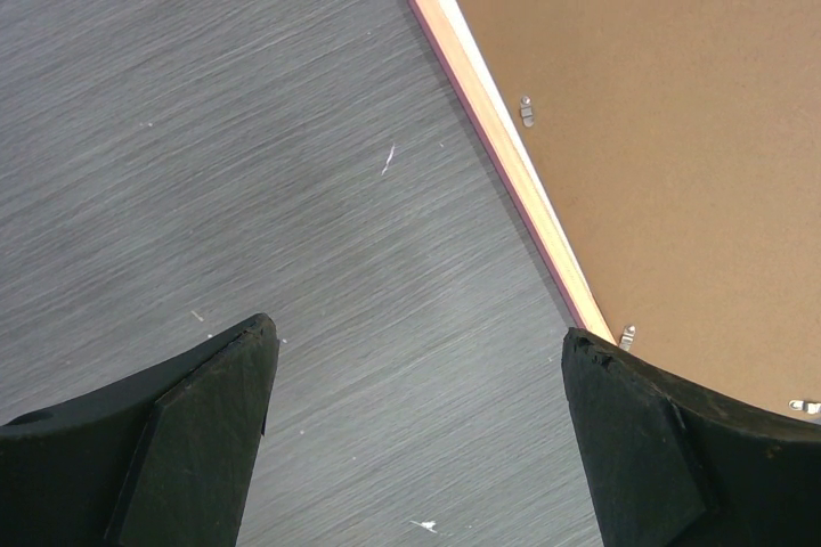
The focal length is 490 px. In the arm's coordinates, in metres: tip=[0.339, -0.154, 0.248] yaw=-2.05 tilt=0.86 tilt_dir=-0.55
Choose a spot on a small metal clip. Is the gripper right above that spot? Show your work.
Small metal clip: at (526, 99)
Where the gripper would land: (400, 292)
Gap right in the image ≈ 0.098 m
Gap up in the image ≈ 0.148 m
Image right, in the arm's axes = (cos(yaw), sin(yaw)) = (cos(-2.05), sin(-2.05)) = (-0.461, -0.887)
Image up, in the arm's axes = (-sin(yaw), cos(yaw)) = (0.887, -0.461)
Move = gap right × image right + gap up × image up = 0.098 × (-0.461, -0.887) + 0.148 × (0.887, -0.461) = (0.086, -0.155) m
Target = tip + move = (0.339, -0.154) + (0.086, -0.155) = (0.425, -0.309) m
Distance to move = √(0.086² + (-0.155)²) = 0.177 m
Lined up (within 0.02 m)? 0.177 ≥ 0.02, so no
